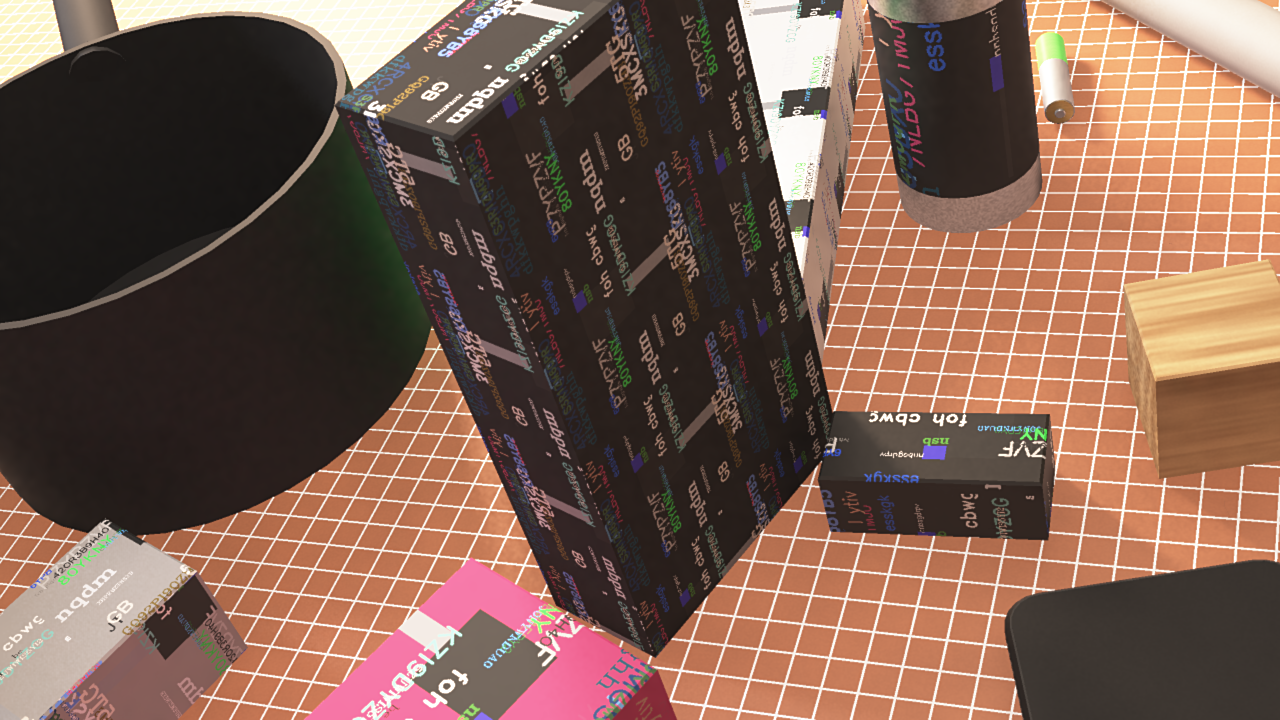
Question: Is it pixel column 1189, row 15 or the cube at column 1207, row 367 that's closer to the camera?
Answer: the cube at column 1207, row 367

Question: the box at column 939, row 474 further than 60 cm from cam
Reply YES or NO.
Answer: NO

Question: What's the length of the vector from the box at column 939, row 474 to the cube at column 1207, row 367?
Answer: 7.4 cm

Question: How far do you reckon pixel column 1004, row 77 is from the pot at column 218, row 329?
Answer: 25.4 cm

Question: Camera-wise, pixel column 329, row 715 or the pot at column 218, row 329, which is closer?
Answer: pixel column 329, row 715

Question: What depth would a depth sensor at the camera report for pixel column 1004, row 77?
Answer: 50.0 cm

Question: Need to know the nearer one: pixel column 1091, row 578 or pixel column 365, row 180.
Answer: pixel column 1091, row 578

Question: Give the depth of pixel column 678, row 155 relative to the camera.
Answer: 38.1 cm

